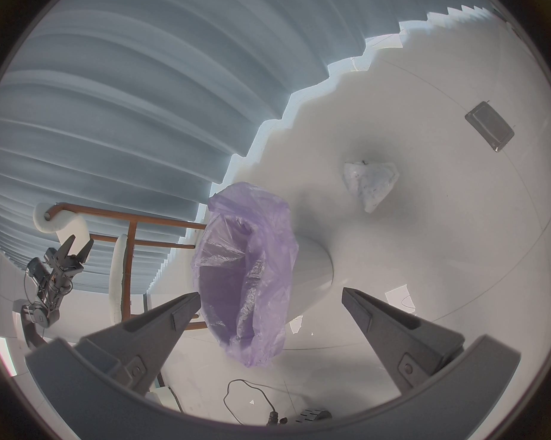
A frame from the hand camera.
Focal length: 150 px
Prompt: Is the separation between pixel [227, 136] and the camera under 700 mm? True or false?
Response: true

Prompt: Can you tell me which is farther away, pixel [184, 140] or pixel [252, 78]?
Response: pixel [184, 140]

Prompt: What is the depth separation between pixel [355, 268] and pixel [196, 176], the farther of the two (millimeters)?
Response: 423 mm

